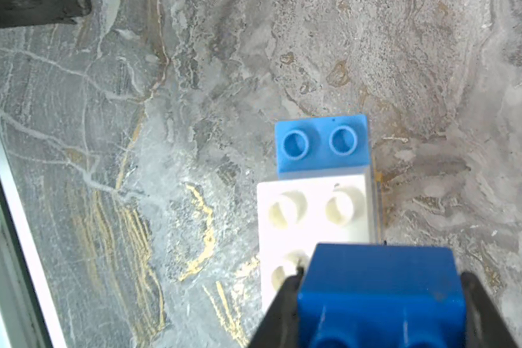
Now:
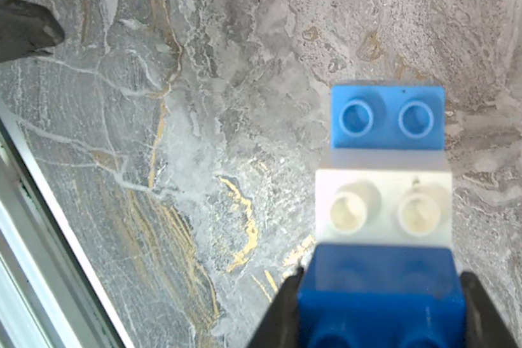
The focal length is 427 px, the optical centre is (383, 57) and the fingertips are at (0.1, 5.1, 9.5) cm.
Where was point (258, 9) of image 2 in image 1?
[243, 32]
